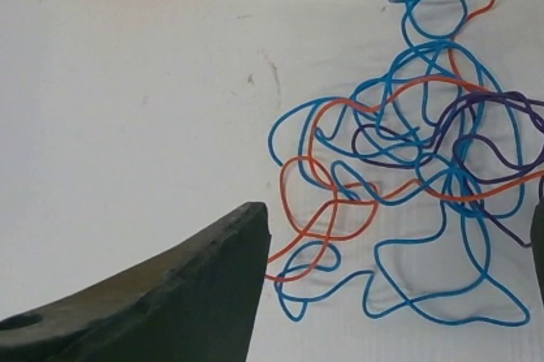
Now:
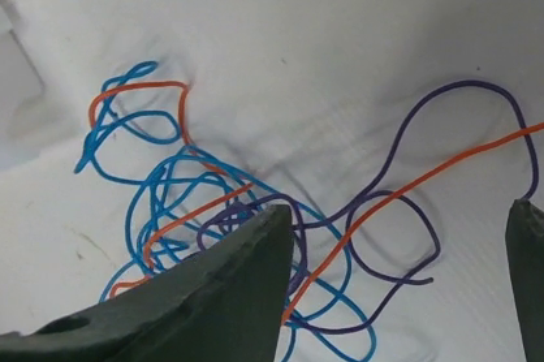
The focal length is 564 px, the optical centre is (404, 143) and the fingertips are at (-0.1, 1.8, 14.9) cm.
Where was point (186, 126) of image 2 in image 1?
[458, 34]
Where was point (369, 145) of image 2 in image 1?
out of view
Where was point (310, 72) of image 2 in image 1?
out of view
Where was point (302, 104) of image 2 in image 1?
out of view
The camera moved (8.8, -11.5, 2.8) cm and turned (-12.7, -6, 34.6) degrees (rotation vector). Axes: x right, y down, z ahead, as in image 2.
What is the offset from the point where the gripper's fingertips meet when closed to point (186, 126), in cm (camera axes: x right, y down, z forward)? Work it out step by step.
Match in image 1: (458, 34)
Lens distortion: small
Without the rotation = (458, 34) rotated by (12.7, 6, -34.6) degrees = (404, -129)
Disparity in y = -129 - 126 = -255 px
Pixels from centre = -129 - 143 = -272 px
Depth = (focal length * move down - pixels from centre * move ahead) / disparity = (564 * (-11.5) - (-272) * 2.8) / (-255) = (-6486 - (-761.6)) / (-255) = -5724.4 / (-255) = 22.4 cm
Right of the camera = (x - centre x) * depth / focal length = (186 - 404) * 22.4 / 564 = -8.7 cm
Down from the camera = (y - centre y) * depth / focal length = (126 - 143) * 22.4 / 564 = -0.7 cm
From the fingertips = (right, down, depth) - fingertips = (-8.7, -0.7, 22.4) - (-0.1, 1.8, 14.9) = (-8.6, -2.5, 7.5) cm
Would the fingertips close on that exact spot? no
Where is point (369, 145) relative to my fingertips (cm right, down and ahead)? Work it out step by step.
Match in image 1: out of view, so can't triangulate
Depth by eye ≈ 19.8 cm
Right of the camera = (x - centre x) * depth / focal length = (369 - 404) * 19.8 / 564 = -1.2 cm
Down from the camera = (y - centre y) * depth / focal length = (145 - 143) * 19.8 / 564 = 0.1 cm
From the fingertips = (right, down, depth) - fingertips = (-1.2, 0.1, 19.8) - (-0.1, 1.8, 14.9) = (-1.1, -1.7, 4.9) cm
Would the fingertips close on that exact spot? no
